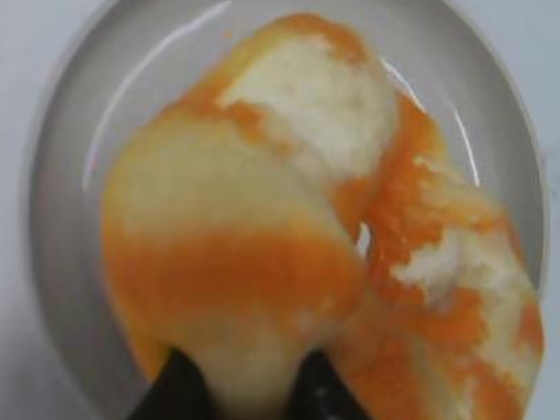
farthest of the plate at (100,86) and pixel (198,337) = The plate at (100,86).
farthest of pixel (201,142) and pixel (128,92) = Pixel (128,92).
depth at pixel (106,53) = 24.6 cm.
camera range to pixel (83,229) = 24.0 cm.
pixel (51,255) depth = 22.7 cm.
pixel (89,137) distance from viewpoint = 24.3 cm.
